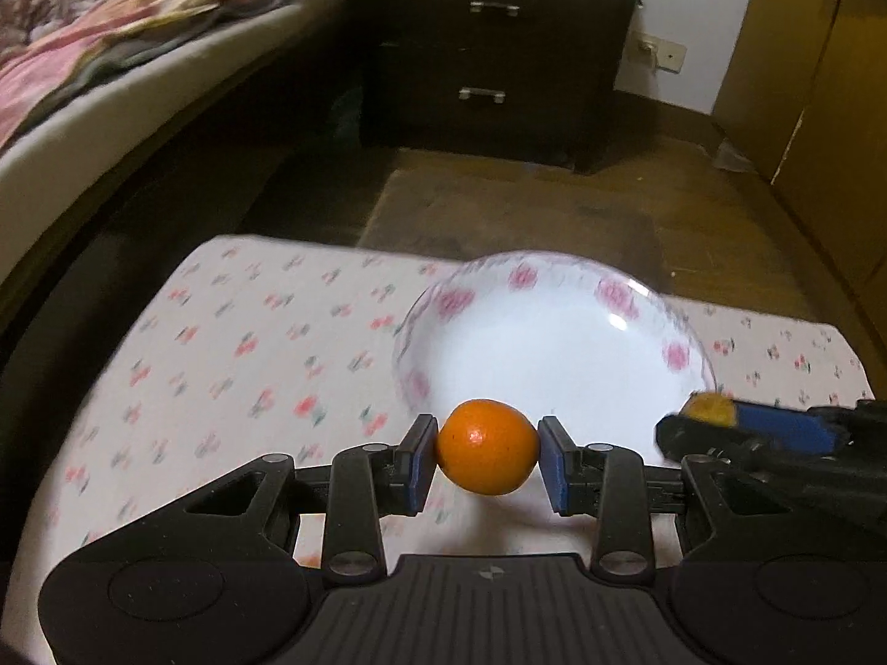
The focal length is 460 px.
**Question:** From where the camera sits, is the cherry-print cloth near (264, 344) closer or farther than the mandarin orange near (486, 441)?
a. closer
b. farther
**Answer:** b

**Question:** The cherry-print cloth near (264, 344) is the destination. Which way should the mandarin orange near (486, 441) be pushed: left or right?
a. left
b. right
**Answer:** a

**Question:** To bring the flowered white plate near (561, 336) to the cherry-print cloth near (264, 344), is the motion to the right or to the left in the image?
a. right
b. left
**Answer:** b

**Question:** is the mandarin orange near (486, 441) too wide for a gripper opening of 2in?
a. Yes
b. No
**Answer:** b

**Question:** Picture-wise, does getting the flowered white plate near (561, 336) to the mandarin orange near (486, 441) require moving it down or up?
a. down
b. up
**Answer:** a

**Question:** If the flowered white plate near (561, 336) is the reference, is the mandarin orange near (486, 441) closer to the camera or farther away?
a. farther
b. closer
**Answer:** b

